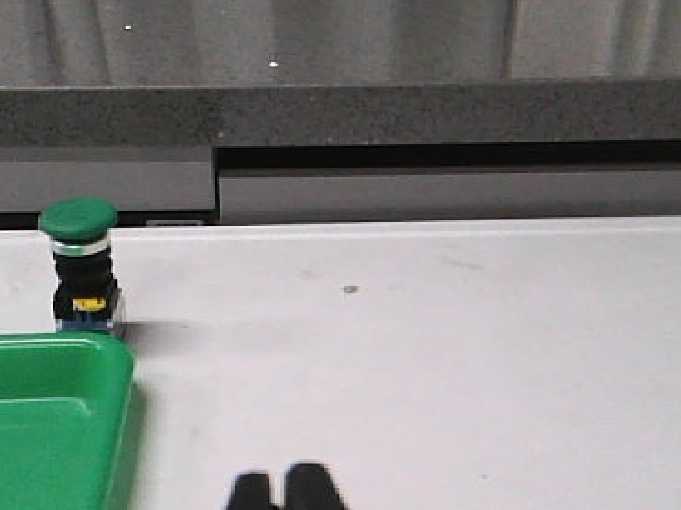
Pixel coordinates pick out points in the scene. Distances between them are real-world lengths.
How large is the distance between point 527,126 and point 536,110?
0.037ft

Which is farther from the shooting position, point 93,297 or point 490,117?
point 490,117

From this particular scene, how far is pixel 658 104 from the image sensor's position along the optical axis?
0.579 m

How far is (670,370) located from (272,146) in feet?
0.878

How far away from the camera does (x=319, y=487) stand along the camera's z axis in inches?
4.15

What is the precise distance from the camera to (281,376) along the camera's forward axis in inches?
17.45

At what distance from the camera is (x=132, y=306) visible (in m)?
0.499

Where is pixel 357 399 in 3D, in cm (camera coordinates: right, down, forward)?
(0.8, 6.9, 42.8)

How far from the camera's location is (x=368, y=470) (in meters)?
0.383

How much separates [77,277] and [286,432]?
128 millimetres

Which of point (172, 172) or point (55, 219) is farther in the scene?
point (172, 172)

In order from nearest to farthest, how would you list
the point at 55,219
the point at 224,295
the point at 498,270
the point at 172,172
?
1. the point at 55,219
2. the point at 224,295
3. the point at 498,270
4. the point at 172,172

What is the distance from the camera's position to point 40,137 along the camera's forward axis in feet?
1.817

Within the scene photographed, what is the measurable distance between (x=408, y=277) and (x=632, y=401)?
15.3 centimetres

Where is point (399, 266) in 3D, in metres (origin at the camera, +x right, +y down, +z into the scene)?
(0.036, 0.007, 0.550)

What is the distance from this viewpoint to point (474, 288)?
52.6 centimetres

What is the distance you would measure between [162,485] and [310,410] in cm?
8.2

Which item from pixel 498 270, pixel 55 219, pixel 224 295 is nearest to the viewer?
pixel 55 219

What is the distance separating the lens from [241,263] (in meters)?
0.551

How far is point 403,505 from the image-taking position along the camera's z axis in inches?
14.33

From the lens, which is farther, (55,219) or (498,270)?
(498,270)

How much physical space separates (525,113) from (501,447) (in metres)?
0.250

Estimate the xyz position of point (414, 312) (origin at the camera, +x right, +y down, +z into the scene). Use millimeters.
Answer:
(41, 32, 502)
